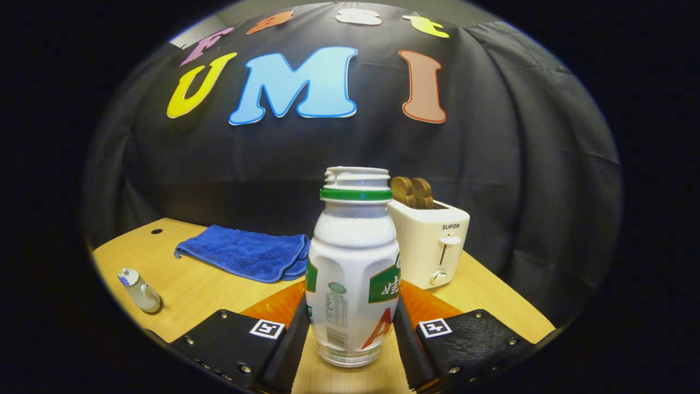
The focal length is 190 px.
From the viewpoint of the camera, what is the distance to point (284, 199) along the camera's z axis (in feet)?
1.46

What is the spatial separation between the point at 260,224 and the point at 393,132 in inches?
17.84

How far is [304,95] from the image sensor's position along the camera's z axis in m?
0.38

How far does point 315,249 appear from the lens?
0.284 feet

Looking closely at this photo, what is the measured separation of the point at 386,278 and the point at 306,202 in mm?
392

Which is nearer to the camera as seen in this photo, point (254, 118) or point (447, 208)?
point (447, 208)

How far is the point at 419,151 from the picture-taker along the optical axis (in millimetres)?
452

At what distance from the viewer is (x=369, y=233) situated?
82mm

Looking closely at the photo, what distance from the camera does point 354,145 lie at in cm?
42.5

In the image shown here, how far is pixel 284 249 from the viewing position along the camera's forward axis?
351 millimetres

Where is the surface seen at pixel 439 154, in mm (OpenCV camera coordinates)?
(255, -138, 458)

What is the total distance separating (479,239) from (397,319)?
559mm

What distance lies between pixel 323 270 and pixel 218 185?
1.669ft

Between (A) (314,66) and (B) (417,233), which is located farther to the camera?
(A) (314,66)

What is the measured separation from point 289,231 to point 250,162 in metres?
0.23

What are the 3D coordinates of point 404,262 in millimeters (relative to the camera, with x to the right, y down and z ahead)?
(87, 119, 263)

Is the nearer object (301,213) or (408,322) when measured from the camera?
(408,322)

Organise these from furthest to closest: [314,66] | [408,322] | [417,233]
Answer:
1. [314,66]
2. [417,233]
3. [408,322]

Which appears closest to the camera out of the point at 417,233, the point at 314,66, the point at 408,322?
the point at 408,322

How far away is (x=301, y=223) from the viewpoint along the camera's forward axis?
465mm

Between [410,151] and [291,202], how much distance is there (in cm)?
34.5

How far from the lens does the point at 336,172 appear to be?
0.281 ft

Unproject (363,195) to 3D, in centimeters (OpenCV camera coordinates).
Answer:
(0.6, -0.1, 8.2)
